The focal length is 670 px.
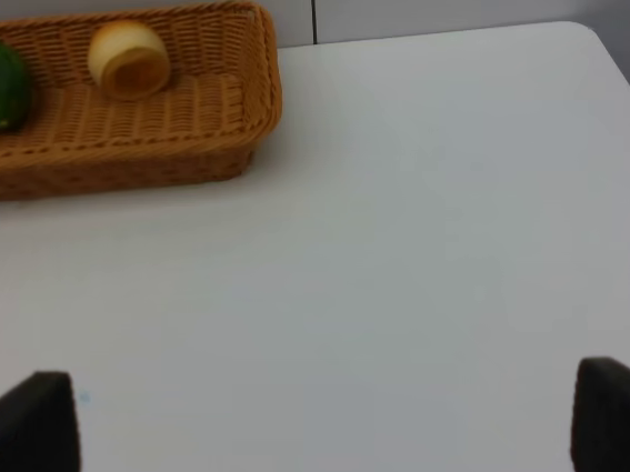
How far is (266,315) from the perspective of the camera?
451mm

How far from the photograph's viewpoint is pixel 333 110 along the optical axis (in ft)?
1.964

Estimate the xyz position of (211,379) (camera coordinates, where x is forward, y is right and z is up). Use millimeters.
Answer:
(421, -65, -90)

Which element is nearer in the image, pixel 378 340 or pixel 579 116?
pixel 378 340

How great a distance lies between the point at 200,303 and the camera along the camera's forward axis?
46.0cm

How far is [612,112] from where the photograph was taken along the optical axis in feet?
1.879

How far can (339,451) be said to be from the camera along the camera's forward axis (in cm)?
38.5

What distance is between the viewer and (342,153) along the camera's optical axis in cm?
55.8

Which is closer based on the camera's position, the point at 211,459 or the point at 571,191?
the point at 211,459

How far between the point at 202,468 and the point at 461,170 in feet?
0.986

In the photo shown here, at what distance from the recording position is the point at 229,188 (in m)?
0.537

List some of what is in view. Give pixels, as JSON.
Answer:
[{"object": "tan basket", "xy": [215, 124]}]

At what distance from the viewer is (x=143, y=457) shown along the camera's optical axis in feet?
1.277

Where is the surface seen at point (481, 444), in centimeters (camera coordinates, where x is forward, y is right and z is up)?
(38.3, 9.4, -11.8)

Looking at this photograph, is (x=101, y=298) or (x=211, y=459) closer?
(x=211, y=459)

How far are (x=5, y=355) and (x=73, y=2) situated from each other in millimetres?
356

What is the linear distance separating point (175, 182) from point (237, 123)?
102 millimetres

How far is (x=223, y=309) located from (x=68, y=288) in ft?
0.379
